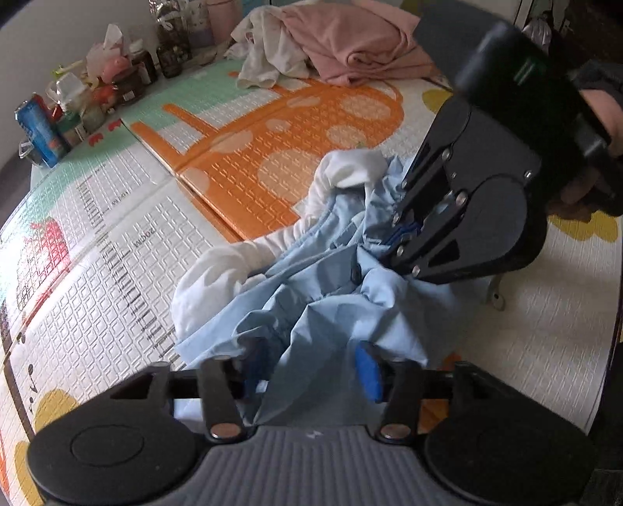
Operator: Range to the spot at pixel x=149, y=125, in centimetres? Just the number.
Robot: 36.7
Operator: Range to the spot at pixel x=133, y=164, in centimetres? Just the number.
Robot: 32.5
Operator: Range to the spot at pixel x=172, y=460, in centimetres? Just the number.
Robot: 4.3
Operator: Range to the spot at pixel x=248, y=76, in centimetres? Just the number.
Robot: 39.9
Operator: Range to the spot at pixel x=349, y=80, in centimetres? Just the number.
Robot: 38.6
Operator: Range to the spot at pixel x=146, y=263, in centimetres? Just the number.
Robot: 25.1
